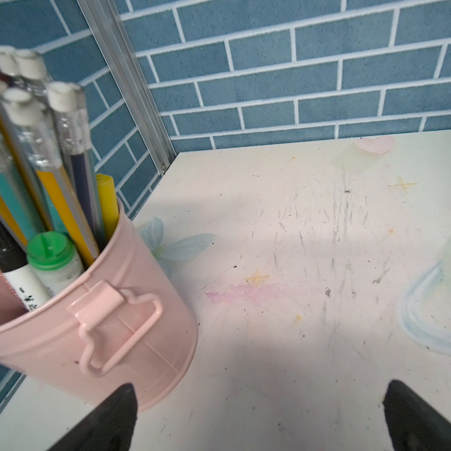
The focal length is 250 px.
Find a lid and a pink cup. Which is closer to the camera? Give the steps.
Lid: at (49, 248), depth ~ 10.0 cm
Pink cup: at (114, 332), depth ~ 12.7 cm
Comparison: 10.0 < 12.7
Answer: lid
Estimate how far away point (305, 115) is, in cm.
39.9
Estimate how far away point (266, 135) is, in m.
0.430
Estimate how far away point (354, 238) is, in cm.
25.3
